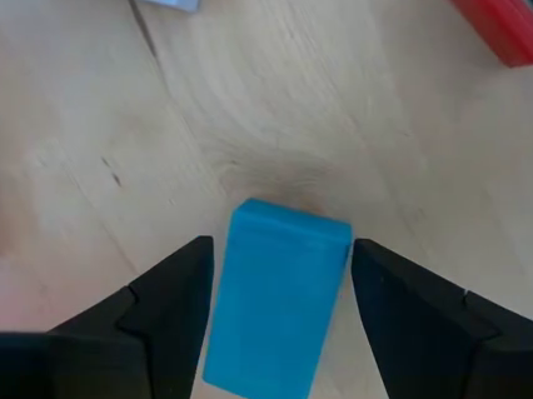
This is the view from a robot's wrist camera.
left-right and up-down from the gripper's centerline to the blue block at column 274, row 299:
Left by 0.1 cm, down by 1.4 cm
